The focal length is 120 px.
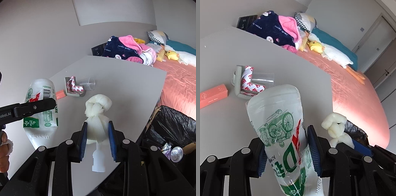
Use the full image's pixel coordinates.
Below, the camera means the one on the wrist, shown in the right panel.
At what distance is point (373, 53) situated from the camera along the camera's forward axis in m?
3.50

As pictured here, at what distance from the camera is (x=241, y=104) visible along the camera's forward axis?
206 millimetres

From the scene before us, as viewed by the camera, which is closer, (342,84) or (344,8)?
(342,84)

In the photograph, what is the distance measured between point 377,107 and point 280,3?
171.3cm

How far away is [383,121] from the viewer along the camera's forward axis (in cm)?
127.7

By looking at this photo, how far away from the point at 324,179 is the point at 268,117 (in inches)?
7.90

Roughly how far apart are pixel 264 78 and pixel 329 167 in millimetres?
203

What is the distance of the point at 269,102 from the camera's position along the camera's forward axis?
78mm

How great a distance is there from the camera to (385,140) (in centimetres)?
112.1

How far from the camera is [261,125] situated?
7.5cm

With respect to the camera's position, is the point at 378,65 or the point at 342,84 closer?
the point at 342,84

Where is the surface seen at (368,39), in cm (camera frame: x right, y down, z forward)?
(252.6, -207.9, 321.9)

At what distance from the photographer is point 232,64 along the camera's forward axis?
257mm

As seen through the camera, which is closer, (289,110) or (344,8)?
(289,110)

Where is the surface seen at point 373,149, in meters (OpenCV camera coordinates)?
(0.129, 0.084, 0.152)

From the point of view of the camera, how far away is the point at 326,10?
2.16m

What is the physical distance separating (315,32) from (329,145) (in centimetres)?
197.9

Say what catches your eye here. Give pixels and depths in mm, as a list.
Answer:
- pink box [211, 98]: 164 mm
- plastic bottle [284, 134]: 75 mm
